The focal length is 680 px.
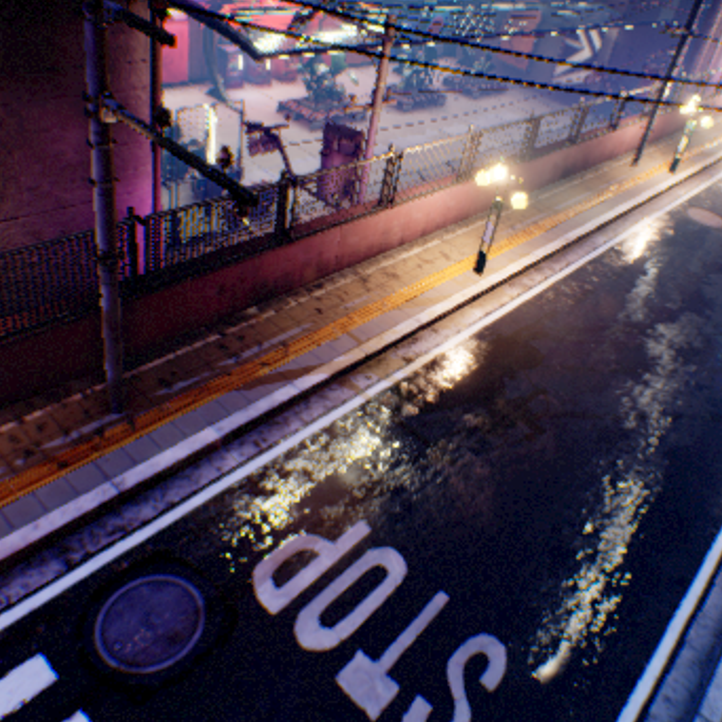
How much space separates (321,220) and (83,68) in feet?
13.5

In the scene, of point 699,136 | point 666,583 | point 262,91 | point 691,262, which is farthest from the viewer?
point 262,91

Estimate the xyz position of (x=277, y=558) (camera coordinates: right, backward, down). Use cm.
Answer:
(-90, -827, 222)

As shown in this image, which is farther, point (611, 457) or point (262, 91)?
point (262, 91)

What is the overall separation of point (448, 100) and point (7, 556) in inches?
1534

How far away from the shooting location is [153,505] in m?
8.59

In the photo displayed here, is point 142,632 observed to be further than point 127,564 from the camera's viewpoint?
No

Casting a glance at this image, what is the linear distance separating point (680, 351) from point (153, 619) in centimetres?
1023

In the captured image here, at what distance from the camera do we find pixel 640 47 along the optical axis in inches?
1726

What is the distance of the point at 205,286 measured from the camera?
34.0ft

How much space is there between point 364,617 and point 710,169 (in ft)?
66.7

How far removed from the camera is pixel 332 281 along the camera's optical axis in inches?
487

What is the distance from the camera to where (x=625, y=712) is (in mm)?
7361

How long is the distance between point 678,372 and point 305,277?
23.4 feet

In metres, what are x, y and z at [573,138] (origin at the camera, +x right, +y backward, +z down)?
(5.67, -16.92, -5.97)

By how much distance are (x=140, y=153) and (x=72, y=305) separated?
101 inches

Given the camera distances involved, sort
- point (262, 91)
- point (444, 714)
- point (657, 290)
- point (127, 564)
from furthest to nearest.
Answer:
1. point (262, 91)
2. point (657, 290)
3. point (127, 564)
4. point (444, 714)

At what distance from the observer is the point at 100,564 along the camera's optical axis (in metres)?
7.97

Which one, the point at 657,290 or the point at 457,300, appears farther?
the point at 657,290

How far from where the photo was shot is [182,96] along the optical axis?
1335 inches

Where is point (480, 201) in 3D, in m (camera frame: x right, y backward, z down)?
(2.80, -15.11, -3.74)

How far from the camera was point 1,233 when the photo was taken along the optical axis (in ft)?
31.1

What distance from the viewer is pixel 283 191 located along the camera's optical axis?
10.3 m
